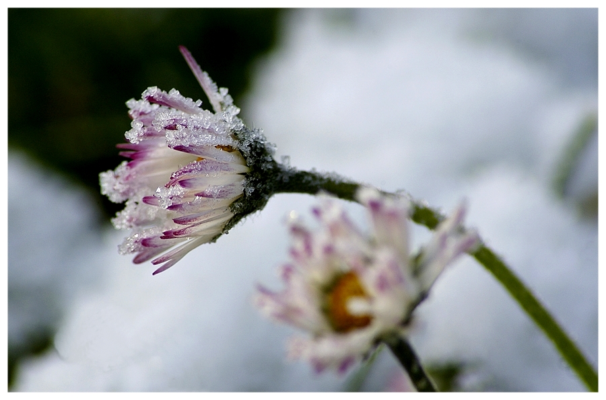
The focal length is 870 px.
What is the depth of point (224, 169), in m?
0.070
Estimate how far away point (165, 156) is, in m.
0.072
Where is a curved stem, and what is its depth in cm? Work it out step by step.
Location: (481, 257)
Edge pixels: (282, 168), (597, 375)
Size in pixels = √((597 − 282)² + (375 − 168)²) = 377 px
Physical size ≈ 3.0 cm
Depth = focal length × physical size ÷ size in pixels = 870 × 3.0 ÷ 377 = 6.9 cm
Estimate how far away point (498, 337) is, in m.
0.097
